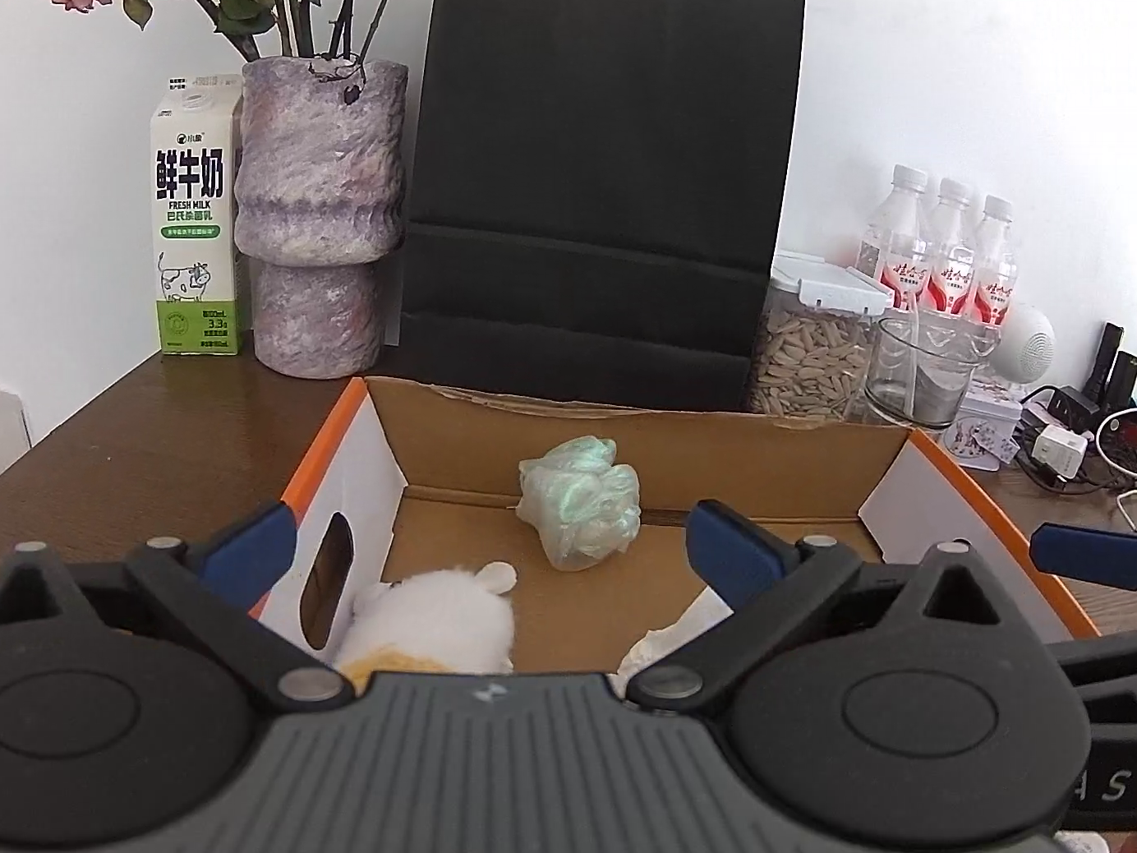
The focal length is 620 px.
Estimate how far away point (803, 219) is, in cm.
49.1
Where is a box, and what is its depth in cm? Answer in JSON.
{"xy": [884, 440], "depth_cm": 31.1}
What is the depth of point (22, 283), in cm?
58.9
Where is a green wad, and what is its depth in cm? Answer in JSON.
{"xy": [580, 503], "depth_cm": 27.4}
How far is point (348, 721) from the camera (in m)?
0.052
